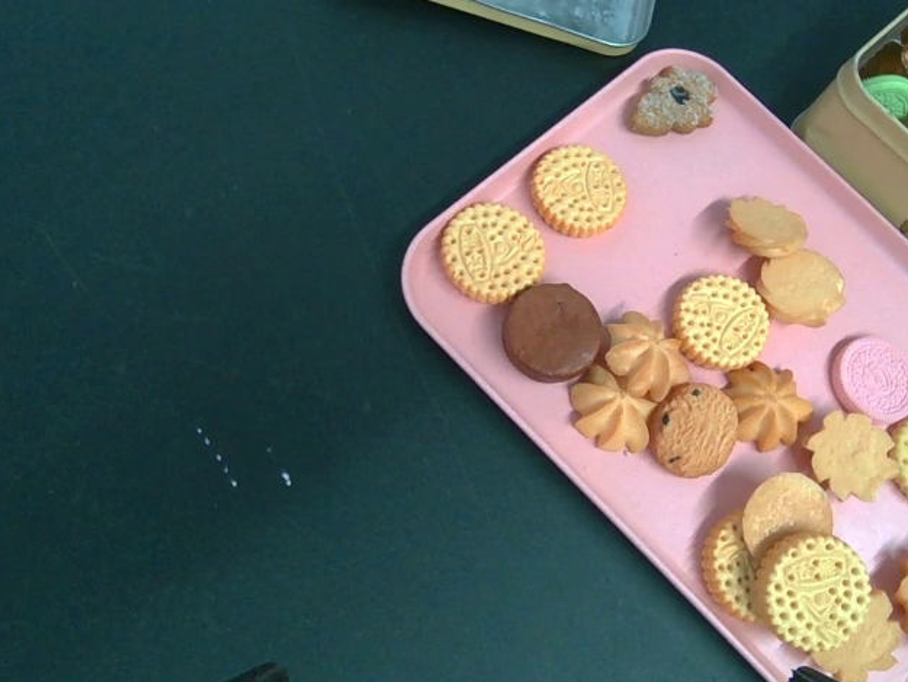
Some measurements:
**Held up as a printed transparency and seen from its reverse side, which side of the dark brown cookie at (557, 335) would the green cookie at (889, 87) be on, right or left?**
left

**If the green cookie at (889, 87) were shoved to the right across the picture, would it head toward the edge or the middle?**
the edge

